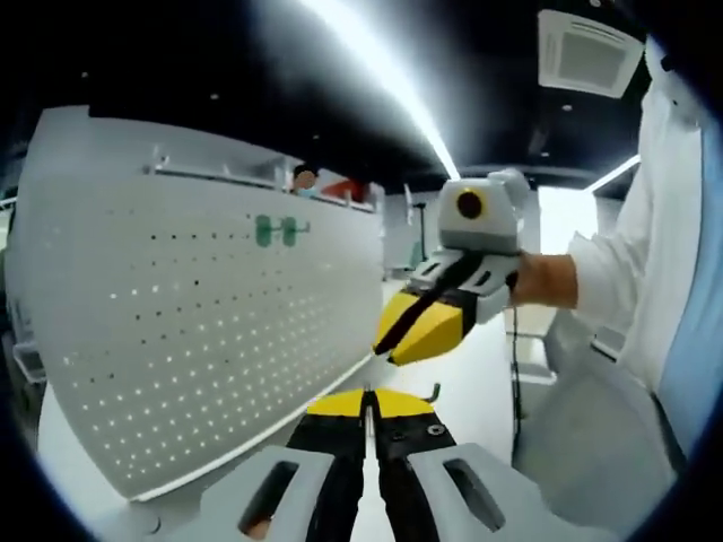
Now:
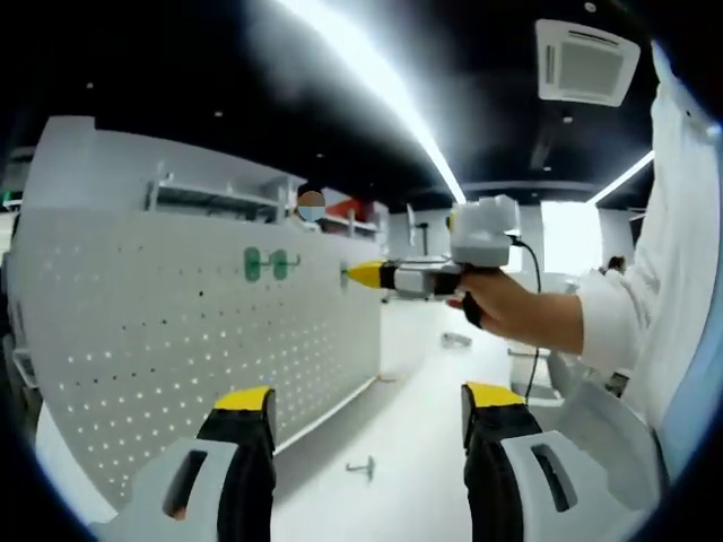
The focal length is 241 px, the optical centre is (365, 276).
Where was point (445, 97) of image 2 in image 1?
[444, 81]
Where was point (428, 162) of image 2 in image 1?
[426, 144]
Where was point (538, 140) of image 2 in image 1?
[536, 127]
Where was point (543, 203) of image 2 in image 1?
[540, 189]
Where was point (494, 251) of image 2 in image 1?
moved
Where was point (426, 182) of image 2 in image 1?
[423, 164]
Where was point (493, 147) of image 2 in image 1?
[491, 131]
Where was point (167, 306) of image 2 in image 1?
[179, 270]
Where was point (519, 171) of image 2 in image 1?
[516, 156]
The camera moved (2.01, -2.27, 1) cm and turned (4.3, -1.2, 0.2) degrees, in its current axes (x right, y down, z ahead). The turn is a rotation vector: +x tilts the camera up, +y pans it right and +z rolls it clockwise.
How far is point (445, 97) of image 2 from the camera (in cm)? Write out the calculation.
Same point in image 1: (444, 81)
Lens distortion: too large to triangulate
Depth by eye: about 204.0 cm
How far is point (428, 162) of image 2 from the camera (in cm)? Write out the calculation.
Same point in image 1: (426, 144)
Lens distortion: too large to triangulate
Depth by eye: about 377.3 cm
